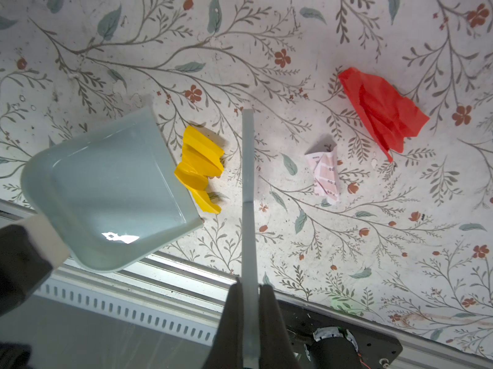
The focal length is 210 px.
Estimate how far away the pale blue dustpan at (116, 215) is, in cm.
20.8
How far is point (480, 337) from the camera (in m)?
0.292
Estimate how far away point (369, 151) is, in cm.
21.3
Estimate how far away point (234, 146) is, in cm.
21.6
